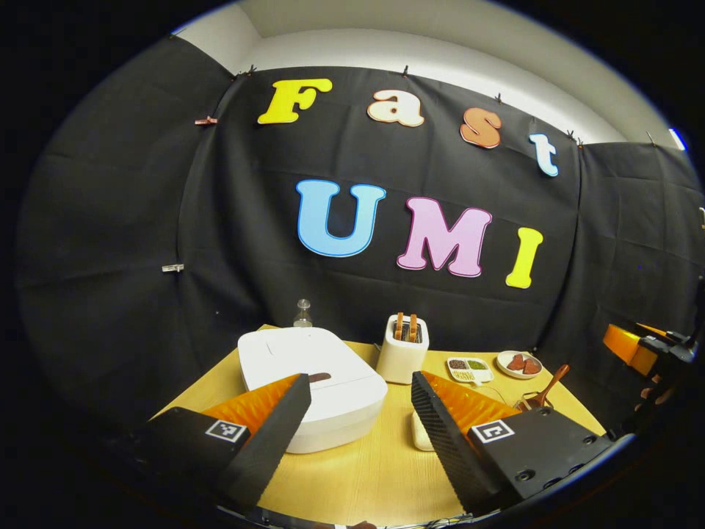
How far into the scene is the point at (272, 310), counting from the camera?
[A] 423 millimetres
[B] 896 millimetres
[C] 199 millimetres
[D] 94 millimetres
B
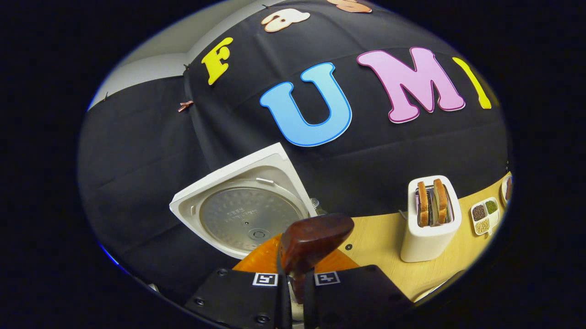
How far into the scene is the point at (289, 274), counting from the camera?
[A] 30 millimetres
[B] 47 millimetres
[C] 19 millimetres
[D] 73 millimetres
D
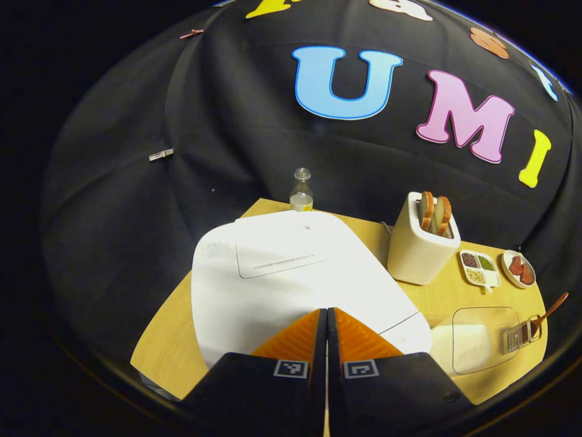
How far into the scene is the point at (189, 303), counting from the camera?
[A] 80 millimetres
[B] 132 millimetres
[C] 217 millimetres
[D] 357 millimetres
D
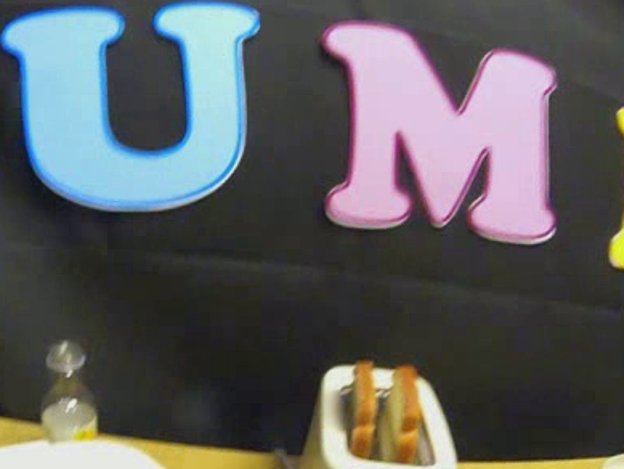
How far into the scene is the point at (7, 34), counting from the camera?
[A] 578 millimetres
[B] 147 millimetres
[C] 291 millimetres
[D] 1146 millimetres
A
